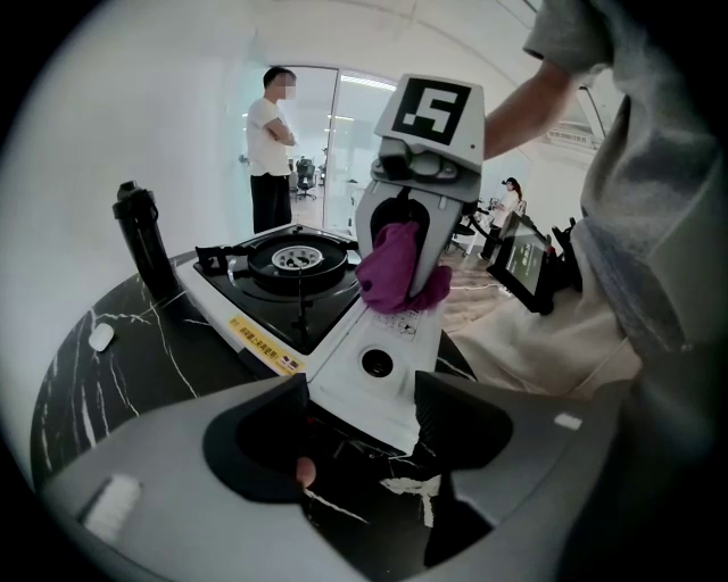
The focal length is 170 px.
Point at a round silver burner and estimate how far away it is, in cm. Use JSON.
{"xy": [297, 257], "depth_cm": 23.6}
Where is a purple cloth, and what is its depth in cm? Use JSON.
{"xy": [385, 273], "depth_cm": 13.3}
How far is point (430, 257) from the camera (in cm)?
14.5
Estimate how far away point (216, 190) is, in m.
1.011
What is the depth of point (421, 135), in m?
0.102
